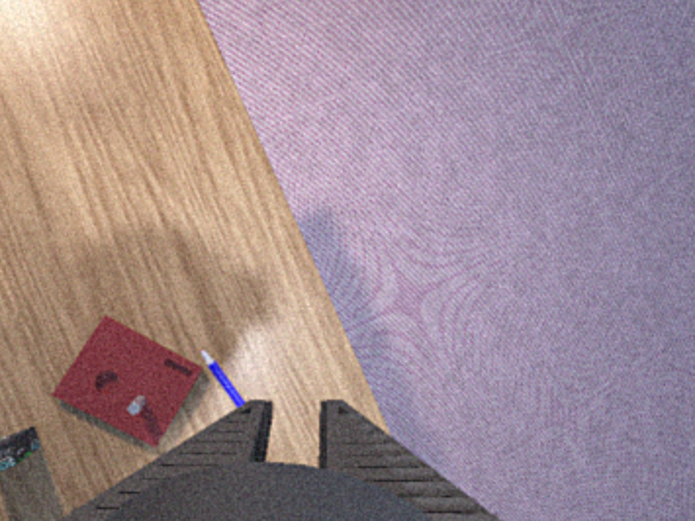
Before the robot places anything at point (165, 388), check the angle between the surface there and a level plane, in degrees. around 0°
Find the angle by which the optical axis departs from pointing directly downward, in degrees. around 20°
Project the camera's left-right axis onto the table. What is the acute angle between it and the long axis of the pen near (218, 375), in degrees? around 53°
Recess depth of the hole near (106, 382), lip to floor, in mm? around 8 mm
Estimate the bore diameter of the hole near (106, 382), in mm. around 22 mm
